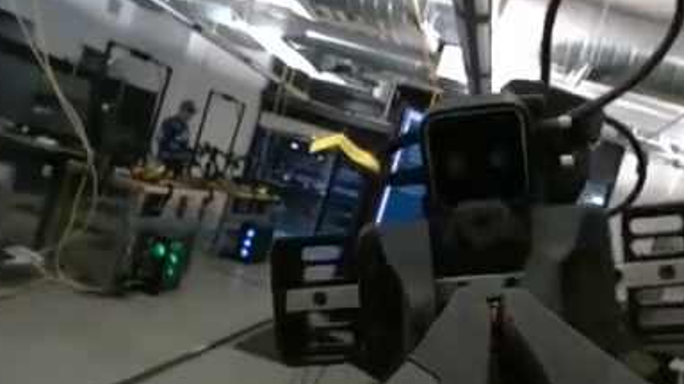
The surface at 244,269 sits 5.839 m from the camera.
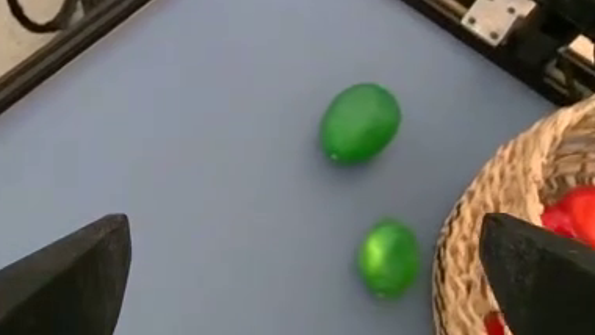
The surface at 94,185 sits 0.440 m from the camera.
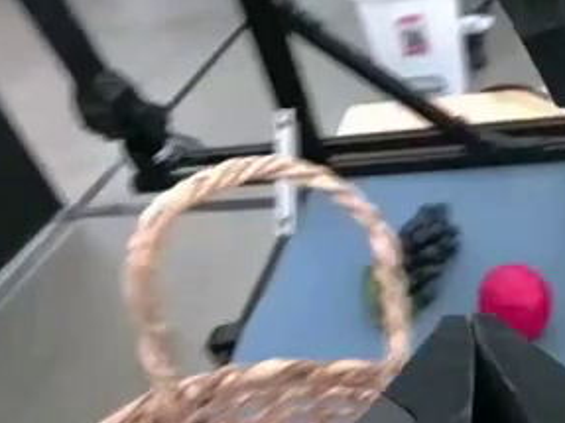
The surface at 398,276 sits 0.291 m from the camera.
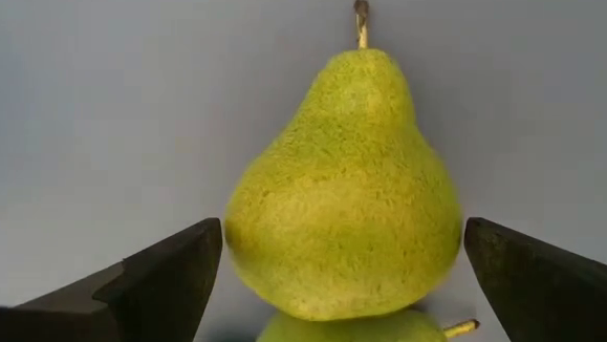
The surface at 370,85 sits 0.105 m from the camera.
